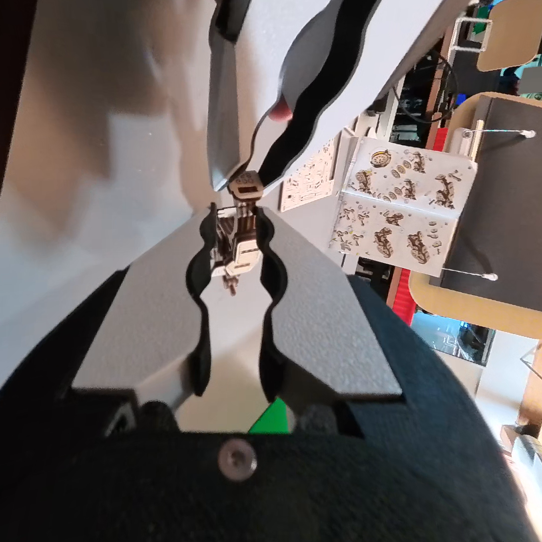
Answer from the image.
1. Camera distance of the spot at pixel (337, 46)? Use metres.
0.114 metres
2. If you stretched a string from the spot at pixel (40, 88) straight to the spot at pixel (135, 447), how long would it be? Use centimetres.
11.9 centimetres
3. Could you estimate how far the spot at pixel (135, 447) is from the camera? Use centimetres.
5.2 centimetres
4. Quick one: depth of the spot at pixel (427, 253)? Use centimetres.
49.3 centimetres
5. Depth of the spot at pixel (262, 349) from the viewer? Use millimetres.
81 millimetres
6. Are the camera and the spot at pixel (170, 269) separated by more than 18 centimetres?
nope
